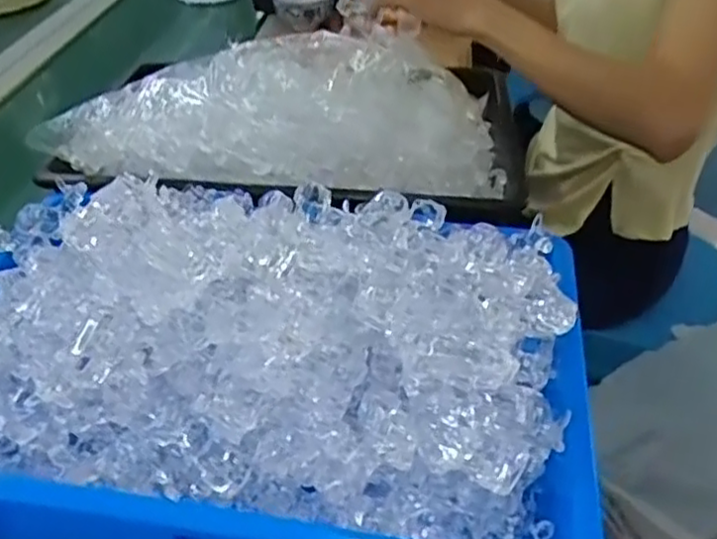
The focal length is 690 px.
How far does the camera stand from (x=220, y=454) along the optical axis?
40.1 centimetres

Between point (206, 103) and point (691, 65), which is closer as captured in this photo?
point (206, 103)

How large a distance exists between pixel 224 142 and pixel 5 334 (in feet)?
0.71

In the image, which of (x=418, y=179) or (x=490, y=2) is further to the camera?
(x=490, y=2)

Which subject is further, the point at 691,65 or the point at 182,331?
the point at 691,65

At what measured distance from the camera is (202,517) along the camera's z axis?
335mm

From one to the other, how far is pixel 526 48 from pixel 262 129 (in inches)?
12.05

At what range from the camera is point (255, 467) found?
40.0 centimetres

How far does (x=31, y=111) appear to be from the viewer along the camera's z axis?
1.49 meters

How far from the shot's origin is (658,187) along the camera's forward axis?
839 millimetres

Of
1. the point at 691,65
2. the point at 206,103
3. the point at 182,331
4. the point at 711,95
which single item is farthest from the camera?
the point at 711,95

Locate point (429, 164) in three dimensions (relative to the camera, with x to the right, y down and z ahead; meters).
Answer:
(0.059, -0.088, 0.579)

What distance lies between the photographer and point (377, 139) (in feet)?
1.90

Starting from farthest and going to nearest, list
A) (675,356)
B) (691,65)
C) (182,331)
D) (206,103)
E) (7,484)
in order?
(675,356) > (691,65) > (206,103) > (182,331) > (7,484)

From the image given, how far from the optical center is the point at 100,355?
0.41m

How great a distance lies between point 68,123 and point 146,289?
0.23 m

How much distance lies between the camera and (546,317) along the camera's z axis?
0.40m

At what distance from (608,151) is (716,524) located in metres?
0.56

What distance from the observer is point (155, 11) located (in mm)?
1405

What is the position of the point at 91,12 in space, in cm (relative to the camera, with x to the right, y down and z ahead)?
(-54.1, -52.1, 139.8)

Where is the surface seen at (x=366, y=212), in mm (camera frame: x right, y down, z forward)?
(6, -39, 474)

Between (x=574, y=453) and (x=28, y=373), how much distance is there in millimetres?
317

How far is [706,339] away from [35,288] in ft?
2.73
